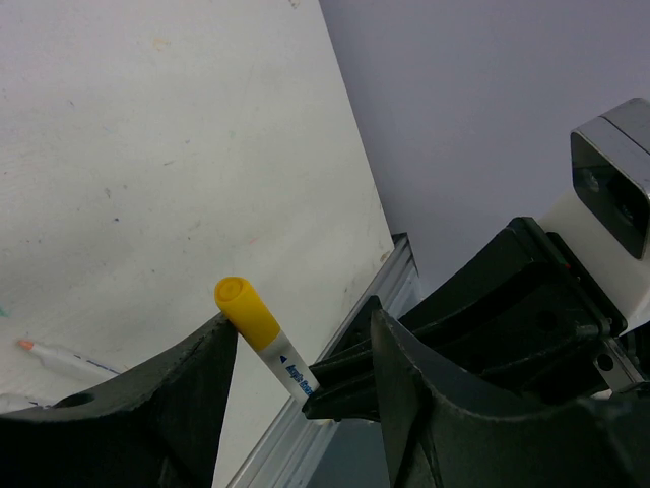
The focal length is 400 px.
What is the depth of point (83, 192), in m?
0.28
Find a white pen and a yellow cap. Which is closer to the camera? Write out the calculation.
White pen: pixel (59, 360), depth ~ 25.0 cm
Yellow cap: pixel (238, 299), depth ~ 12.8 cm
Compare the depths: 12.8 < 25.0
Closer: yellow cap
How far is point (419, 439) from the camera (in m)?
0.08
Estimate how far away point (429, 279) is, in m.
0.79
